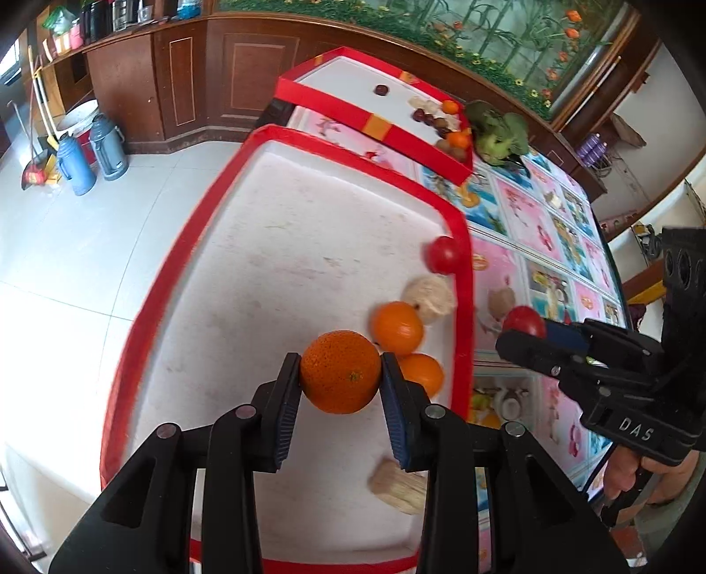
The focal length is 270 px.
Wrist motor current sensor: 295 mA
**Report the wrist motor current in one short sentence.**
The wrist motor current is 295 mA.

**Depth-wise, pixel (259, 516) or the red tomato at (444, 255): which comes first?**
pixel (259, 516)

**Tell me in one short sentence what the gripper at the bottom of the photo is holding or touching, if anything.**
It is holding a round orange fruit between its two black fingers.

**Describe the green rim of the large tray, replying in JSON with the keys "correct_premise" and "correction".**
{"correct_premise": false, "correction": "The rim of the large tray is red, not green."}

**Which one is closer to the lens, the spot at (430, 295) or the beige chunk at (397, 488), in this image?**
beige chunk

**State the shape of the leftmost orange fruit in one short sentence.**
The leftmost orange fruit is round, like a ball.

